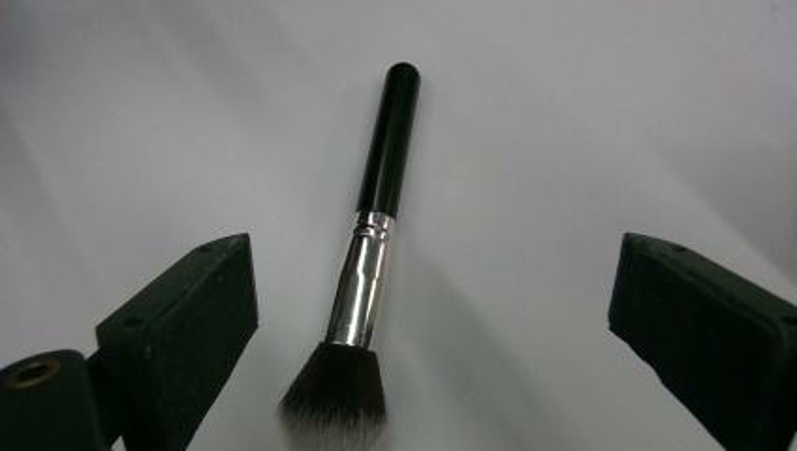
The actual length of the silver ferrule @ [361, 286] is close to 5.0 cm.
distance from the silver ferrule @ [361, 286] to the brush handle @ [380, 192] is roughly 3.8 cm
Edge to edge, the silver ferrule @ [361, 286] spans 1.6 cm.
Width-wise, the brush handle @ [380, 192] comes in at 1.5 cm.
